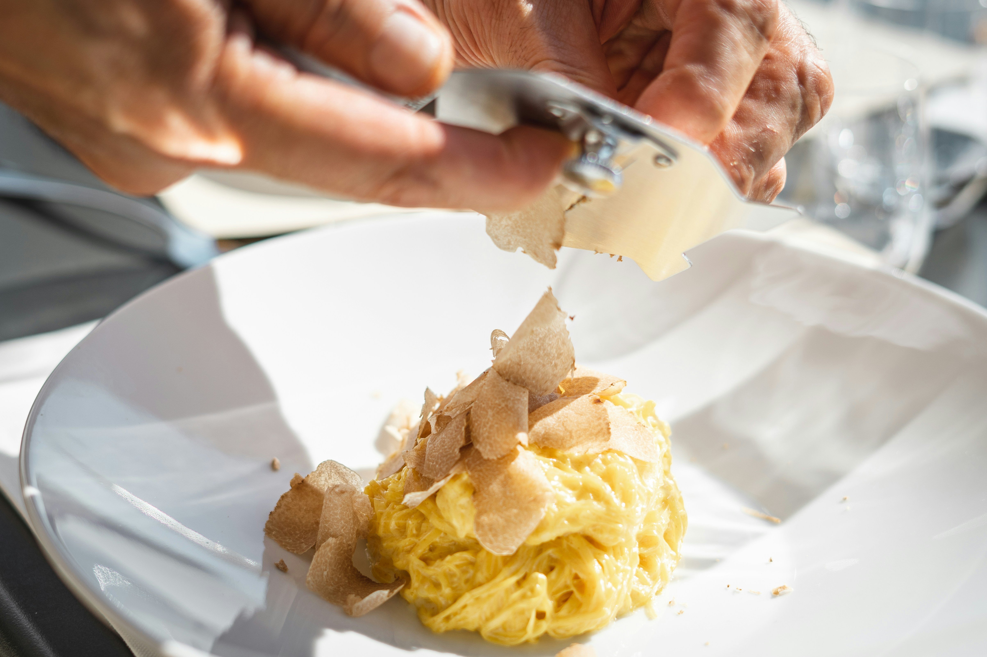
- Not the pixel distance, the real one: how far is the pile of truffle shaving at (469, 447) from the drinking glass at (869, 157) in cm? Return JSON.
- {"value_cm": 25.9}
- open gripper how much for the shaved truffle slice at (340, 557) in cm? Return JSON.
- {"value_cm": 2.3}
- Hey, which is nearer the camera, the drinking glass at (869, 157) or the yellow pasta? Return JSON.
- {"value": "yellow pasta"}
